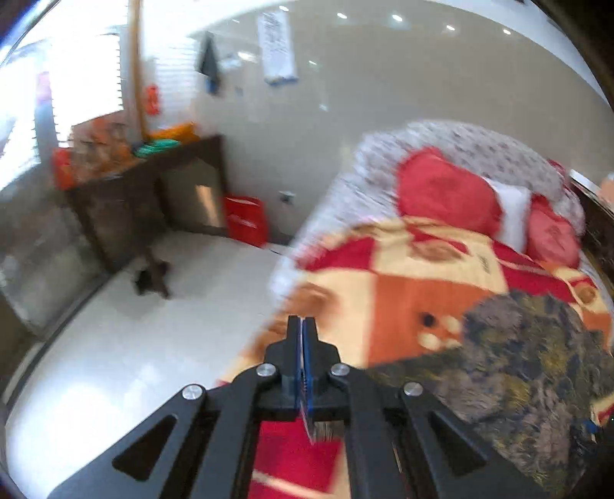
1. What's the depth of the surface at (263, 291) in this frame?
1.31 m
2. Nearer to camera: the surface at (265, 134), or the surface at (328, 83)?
The surface at (328, 83)
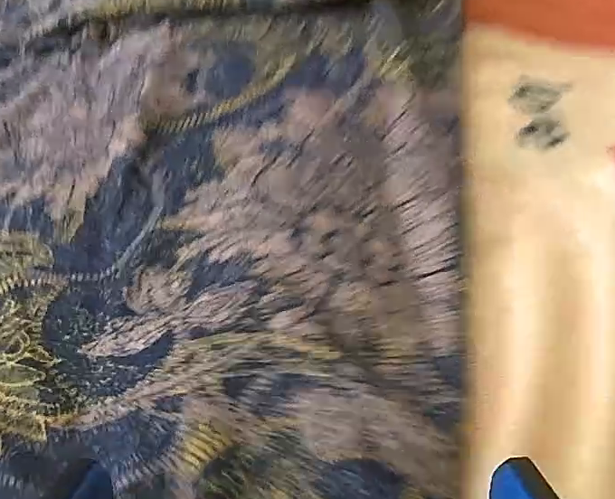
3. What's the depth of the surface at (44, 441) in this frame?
0.15 m
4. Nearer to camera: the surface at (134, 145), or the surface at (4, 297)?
The surface at (4, 297)
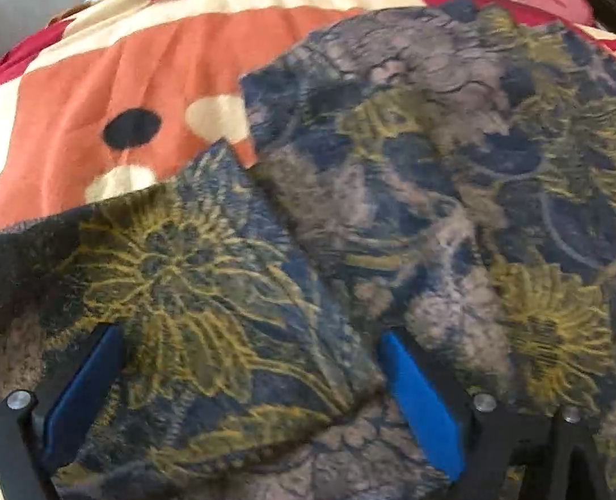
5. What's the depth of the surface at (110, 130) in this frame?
0.15 m
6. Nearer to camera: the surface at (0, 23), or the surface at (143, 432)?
The surface at (143, 432)
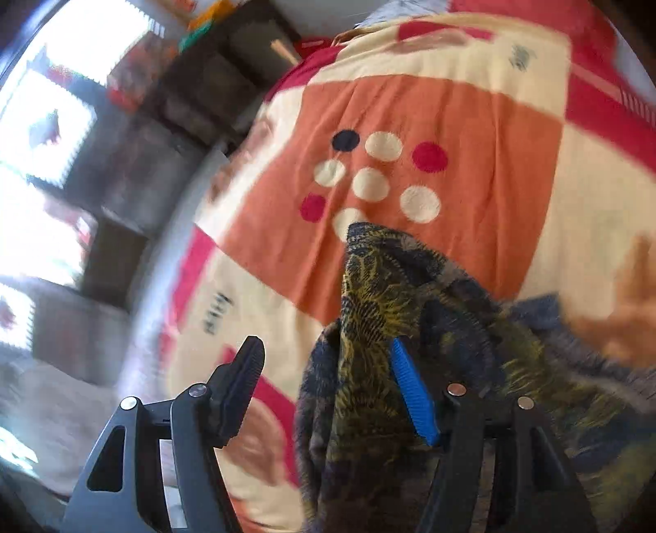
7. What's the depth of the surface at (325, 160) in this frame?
0.23 m
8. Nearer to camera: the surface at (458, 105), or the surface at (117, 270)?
The surface at (458, 105)
